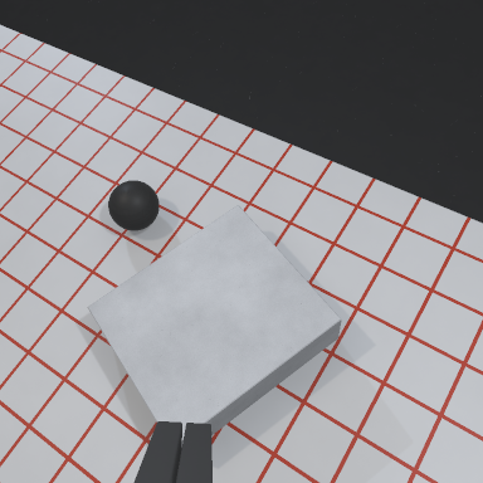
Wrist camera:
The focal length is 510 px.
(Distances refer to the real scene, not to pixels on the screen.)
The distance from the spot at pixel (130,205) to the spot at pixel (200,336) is 15 centimeters.
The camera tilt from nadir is 29 deg.
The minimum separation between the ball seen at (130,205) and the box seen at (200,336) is 6 centimeters.
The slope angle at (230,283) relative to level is 0 deg.
